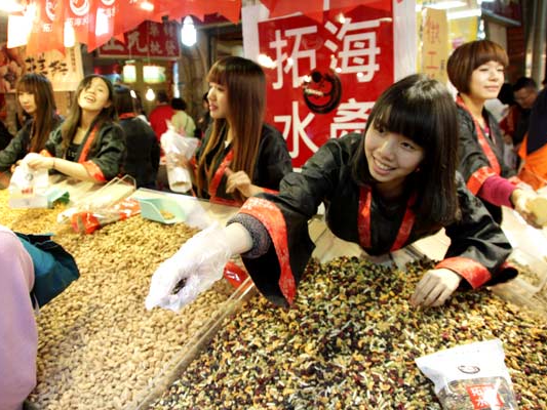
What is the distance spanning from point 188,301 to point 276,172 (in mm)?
1096

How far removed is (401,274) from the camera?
52.2 inches

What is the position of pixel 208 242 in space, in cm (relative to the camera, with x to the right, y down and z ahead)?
(-14, 8, 94)

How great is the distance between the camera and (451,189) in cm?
113

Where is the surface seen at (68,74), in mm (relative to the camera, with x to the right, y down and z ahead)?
(-1563, -996, 3301)

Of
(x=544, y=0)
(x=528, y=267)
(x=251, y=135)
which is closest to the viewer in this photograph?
(x=528, y=267)

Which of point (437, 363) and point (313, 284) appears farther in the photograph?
point (313, 284)

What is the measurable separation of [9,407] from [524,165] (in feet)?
8.47

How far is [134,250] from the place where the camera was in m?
1.66

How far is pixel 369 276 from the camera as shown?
131 centimetres

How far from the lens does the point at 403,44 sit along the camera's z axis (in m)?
1.84

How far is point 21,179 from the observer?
6.83ft

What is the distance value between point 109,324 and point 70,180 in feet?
4.71

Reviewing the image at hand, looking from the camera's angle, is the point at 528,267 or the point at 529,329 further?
the point at 528,267

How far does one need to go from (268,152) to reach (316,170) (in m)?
0.70

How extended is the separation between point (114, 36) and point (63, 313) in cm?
155

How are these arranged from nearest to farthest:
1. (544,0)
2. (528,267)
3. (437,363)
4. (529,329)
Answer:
(437,363) → (529,329) → (528,267) → (544,0)

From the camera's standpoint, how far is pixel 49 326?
1.33 m

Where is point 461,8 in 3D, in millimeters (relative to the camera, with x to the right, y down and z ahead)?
(983, -1029, 2281)

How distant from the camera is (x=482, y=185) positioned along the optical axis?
1.67 meters

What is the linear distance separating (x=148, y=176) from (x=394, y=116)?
246 cm

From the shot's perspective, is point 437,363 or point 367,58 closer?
point 437,363

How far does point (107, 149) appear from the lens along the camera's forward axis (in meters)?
2.34
